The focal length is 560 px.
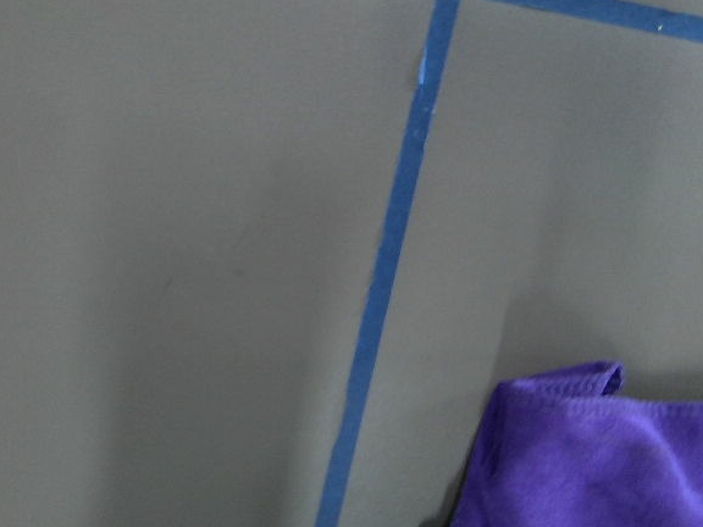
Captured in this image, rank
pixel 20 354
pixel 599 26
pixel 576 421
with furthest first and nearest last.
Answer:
pixel 20 354 → pixel 599 26 → pixel 576 421

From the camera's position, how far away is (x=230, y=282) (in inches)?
9.83

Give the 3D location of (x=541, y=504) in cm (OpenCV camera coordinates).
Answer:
(7.1, 9.0, 21.1)

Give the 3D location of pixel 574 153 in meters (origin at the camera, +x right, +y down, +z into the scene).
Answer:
(0.094, -0.047, 0.237)

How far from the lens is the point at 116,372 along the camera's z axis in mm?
257

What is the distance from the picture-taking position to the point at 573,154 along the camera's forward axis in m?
0.237

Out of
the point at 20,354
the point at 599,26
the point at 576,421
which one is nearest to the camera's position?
the point at 576,421

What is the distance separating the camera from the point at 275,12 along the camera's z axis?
0.774 feet

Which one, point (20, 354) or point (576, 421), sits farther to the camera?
point (20, 354)

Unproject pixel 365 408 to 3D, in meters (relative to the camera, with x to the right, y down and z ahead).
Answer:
(0.006, 0.065, 0.254)

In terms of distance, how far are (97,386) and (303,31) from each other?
18.2 cm

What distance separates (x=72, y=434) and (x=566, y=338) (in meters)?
0.227

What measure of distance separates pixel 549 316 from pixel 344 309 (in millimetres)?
89

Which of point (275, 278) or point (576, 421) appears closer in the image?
point (576, 421)

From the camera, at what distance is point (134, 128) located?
9.61 inches

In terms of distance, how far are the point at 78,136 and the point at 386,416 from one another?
184 millimetres

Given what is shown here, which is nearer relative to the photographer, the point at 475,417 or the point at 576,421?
the point at 576,421

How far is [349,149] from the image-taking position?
0.790 feet

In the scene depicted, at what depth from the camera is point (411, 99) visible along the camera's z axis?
237 millimetres

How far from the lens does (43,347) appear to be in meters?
0.257

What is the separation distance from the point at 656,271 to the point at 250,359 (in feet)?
0.591

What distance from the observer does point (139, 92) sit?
24.2 cm

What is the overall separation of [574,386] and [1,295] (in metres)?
0.250
